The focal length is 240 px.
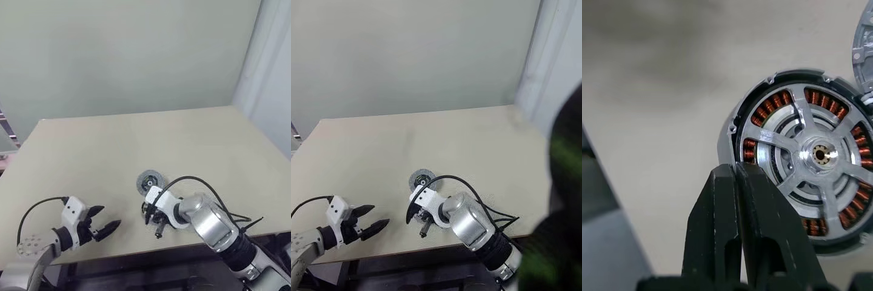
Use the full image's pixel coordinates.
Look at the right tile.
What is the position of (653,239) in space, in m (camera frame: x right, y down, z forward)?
(-0.043, 0.055, 0.134)

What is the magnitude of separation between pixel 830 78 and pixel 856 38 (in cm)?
2.4

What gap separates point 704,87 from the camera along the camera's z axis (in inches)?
6.20

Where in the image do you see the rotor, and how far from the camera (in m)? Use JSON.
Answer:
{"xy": [821, 156], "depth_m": 0.124}

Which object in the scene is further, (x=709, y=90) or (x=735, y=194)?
(x=709, y=90)

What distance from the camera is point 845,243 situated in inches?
4.81

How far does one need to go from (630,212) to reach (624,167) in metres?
0.028

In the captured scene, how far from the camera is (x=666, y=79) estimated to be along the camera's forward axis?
0.513 feet

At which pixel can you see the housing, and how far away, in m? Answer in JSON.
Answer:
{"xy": [761, 114], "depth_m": 0.130}

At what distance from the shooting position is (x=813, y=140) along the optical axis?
123 millimetres

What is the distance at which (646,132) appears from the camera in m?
0.148

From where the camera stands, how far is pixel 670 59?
0.524 ft

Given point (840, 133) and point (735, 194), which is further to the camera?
point (840, 133)

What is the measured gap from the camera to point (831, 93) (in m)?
0.133

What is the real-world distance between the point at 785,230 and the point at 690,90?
11.7 cm

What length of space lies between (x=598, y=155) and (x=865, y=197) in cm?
15.4

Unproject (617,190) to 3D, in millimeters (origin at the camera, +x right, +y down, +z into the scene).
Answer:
(-67, 28, 139)

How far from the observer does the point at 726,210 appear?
67mm

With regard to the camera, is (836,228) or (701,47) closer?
(836,228)
